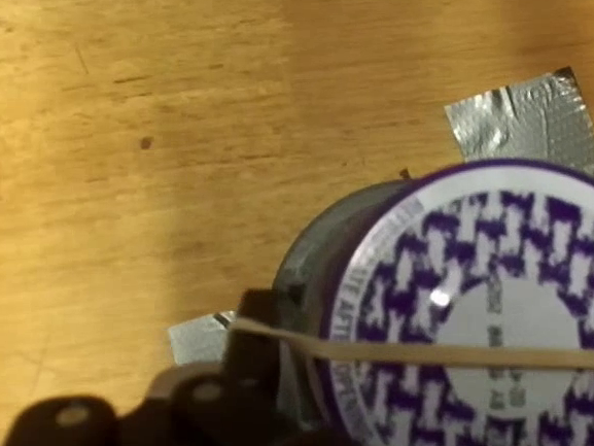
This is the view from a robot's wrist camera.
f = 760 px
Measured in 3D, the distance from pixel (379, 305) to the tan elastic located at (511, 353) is 1.0 inches.
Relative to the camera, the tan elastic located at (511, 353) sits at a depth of 5.1 inches.
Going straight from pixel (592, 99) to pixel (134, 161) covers 6.4 inches.
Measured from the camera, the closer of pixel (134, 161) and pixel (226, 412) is pixel (226, 412).
